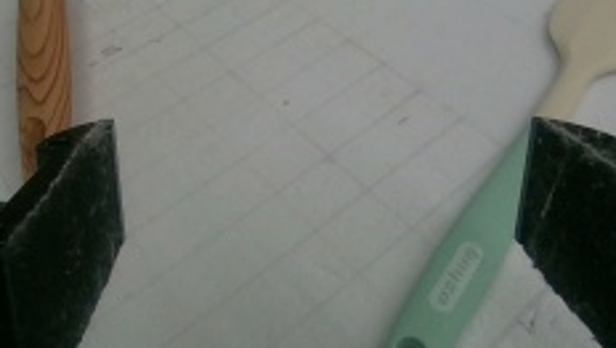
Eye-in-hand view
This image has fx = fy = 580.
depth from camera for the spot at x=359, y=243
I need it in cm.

18.5cm.

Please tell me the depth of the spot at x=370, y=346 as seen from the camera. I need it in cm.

16.7cm.

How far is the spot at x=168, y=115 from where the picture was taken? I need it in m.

0.219m.

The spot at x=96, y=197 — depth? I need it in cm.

9.4cm.

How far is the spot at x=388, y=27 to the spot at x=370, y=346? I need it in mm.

137mm.

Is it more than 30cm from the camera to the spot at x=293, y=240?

No.

